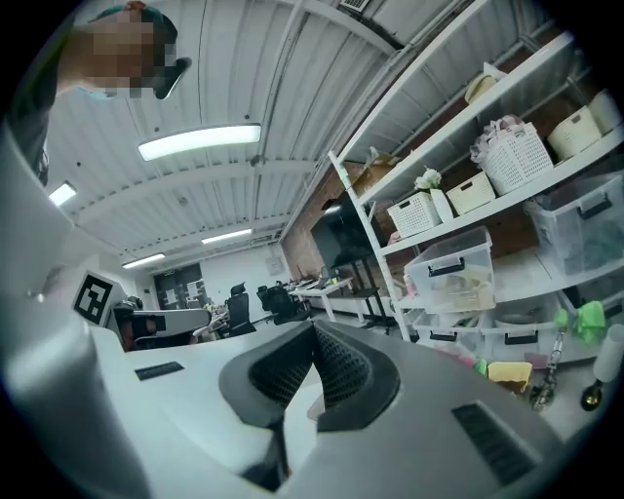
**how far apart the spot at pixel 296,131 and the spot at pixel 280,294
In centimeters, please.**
270.4 centimeters

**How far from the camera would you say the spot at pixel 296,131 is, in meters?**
1.749 meters

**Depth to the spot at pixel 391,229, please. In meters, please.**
1.598 meters

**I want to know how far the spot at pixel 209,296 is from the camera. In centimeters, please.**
415.5 centimeters

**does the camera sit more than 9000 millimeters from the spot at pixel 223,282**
no

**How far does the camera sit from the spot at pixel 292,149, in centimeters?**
206.6 centimeters

